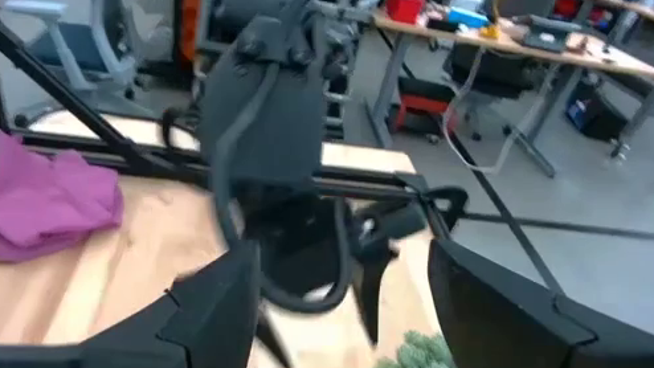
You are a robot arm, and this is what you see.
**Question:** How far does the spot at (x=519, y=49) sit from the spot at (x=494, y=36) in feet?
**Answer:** 0.5 ft

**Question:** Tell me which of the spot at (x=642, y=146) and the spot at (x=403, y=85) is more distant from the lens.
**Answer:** the spot at (x=642, y=146)

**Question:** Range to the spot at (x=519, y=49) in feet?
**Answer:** 7.9 ft

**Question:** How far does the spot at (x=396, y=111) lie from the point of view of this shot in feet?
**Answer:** 9.7 ft

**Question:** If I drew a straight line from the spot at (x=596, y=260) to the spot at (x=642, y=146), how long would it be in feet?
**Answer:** 6.8 ft

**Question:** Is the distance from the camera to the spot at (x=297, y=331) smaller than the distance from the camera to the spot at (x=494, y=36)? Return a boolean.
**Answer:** true

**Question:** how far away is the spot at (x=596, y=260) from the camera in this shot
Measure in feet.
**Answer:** 7.6 ft

